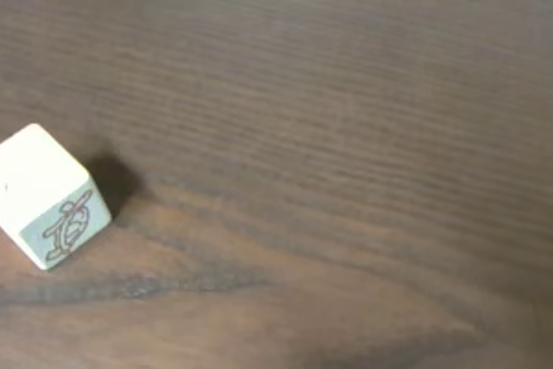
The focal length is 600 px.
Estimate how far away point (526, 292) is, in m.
0.222
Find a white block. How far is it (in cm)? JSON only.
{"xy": [30, 183], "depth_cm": 18.6}
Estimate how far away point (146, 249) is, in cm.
21.3
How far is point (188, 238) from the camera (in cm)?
21.7
